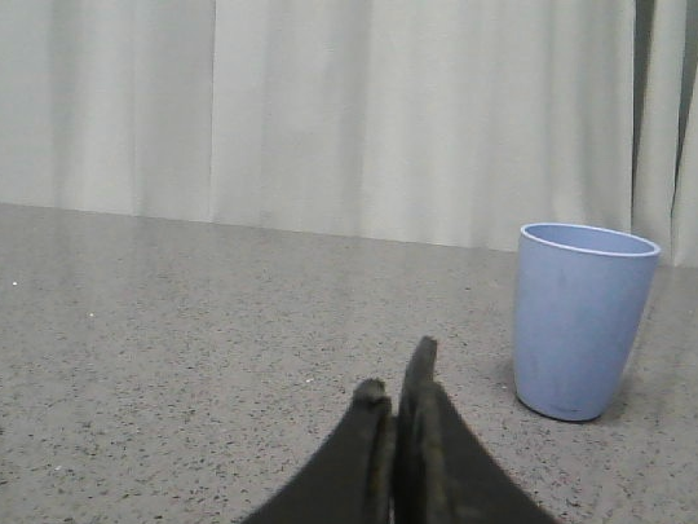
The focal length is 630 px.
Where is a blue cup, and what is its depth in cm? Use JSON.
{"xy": [584, 277], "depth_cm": 33.5}
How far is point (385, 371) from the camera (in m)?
0.42
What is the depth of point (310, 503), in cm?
7.6
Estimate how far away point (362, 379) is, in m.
0.40
